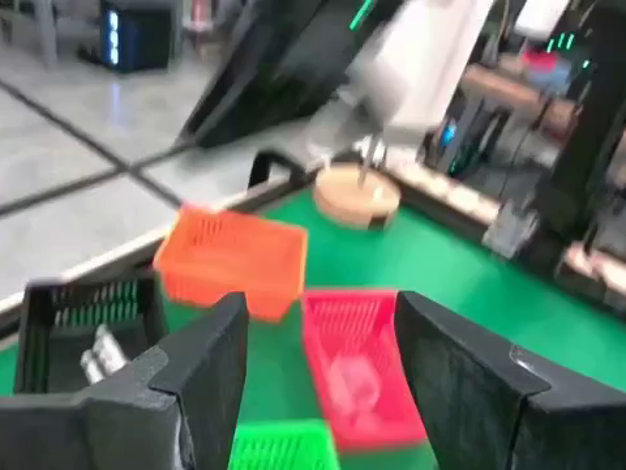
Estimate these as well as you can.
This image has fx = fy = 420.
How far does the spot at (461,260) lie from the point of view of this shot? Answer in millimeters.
Looks like 662 millimeters.

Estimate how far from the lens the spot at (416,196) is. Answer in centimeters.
The spot at (416,196) sits about 75.7 centimeters away.

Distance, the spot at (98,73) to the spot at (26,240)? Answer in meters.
That's roughly 1.778 meters.

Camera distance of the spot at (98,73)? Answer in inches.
109.7 inches, roughly.

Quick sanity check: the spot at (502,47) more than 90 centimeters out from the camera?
yes

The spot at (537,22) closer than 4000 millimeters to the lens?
yes

